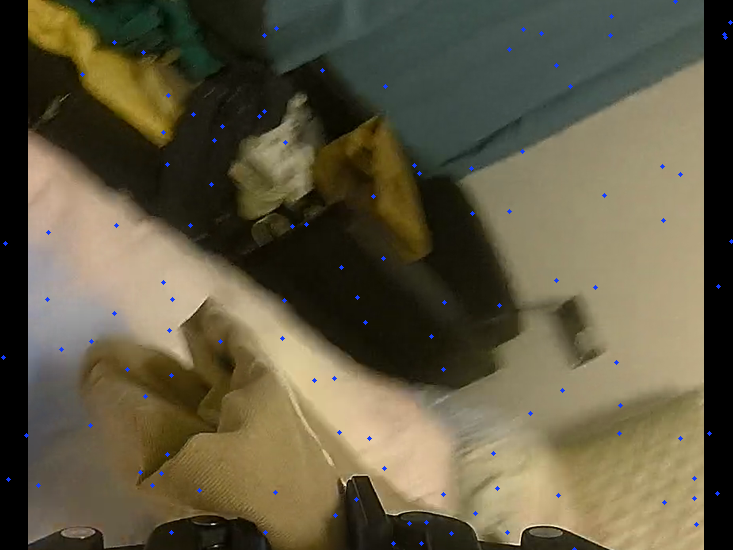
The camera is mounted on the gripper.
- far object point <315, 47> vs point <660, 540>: point <315, 47>
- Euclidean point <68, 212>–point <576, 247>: 1.46 meters
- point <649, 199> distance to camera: 1.54 meters
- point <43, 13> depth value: 0.74 meters
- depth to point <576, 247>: 1.61 meters
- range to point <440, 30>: 1.43 meters
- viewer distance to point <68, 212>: 0.39 meters
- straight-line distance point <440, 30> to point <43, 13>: 0.98 meters
